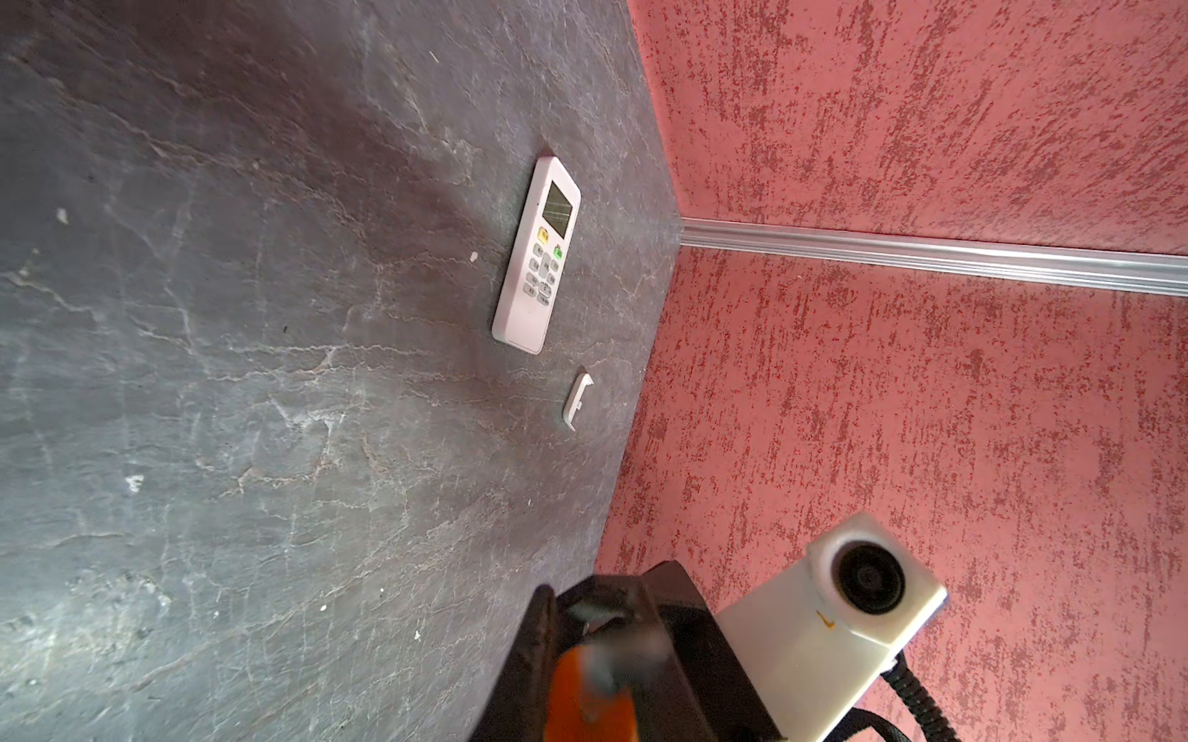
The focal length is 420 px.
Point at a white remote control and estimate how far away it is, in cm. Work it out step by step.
Location: (554, 196)
Opposite edges: (515, 347), (563, 167)
Apparent span = √((563 - 515)² + (347 - 167)²) = 186 px
Physical span ≈ 13.1 cm
Distance = focal length · physical span / apparent span = 420 · 13.1 / 186 = 29.6 cm
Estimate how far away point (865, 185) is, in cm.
54.9
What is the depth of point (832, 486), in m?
0.61
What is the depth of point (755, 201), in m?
0.65
